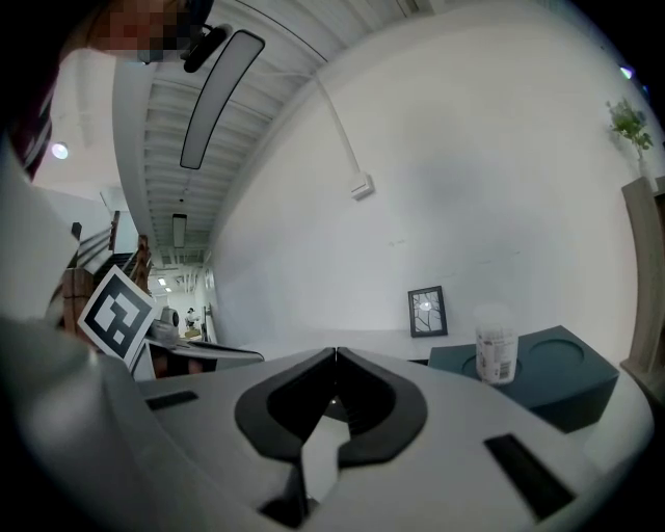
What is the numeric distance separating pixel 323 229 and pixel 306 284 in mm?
306

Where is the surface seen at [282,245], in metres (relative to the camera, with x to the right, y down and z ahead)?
(-0.329, -0.134, 0.950)

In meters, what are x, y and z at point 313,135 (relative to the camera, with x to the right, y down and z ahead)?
(-0.124, -0.762, 0.749)

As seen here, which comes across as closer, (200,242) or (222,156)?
(222,156)

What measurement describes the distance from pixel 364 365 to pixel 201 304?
15.982ft

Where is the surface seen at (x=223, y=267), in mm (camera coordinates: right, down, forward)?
(-1484, 6, 1851)

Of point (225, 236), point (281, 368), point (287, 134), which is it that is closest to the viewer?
point (281, 368)

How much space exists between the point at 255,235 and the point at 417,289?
1.210 metres

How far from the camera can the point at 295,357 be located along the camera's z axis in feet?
0.292

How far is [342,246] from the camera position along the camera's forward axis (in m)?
0.671

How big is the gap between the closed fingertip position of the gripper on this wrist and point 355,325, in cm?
58.8

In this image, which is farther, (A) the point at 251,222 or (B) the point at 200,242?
(B) the point at 200,242

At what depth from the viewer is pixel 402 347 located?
0.394m

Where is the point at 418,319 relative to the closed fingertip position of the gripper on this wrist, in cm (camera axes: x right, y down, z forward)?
(26.9, 11.1, 33.9)

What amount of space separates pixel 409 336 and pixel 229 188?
2429mm

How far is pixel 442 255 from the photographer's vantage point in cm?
43.6

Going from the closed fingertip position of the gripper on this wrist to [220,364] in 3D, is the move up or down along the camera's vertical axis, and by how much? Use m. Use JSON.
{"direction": "down", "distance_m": 0.045}

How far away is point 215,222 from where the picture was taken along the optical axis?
2170 millimetres

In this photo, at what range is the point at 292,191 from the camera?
34.25 inches

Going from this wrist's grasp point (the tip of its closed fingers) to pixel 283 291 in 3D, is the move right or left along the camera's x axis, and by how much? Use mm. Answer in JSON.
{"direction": "left", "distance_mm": 322}

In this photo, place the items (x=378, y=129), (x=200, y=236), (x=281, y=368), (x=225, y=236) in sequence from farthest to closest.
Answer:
1. (x=200, y=236)
2. (x=225, y=236)
3. (x=378, y=129)
4. (x=281, y=368)

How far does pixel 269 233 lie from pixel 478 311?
1.175 meters

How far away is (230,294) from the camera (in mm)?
1730

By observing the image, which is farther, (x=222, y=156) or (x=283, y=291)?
(x=222, y=156)

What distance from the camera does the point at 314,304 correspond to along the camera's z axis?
0.800 meters

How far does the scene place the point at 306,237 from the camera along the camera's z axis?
808 mm

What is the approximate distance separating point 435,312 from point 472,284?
0.141 meters
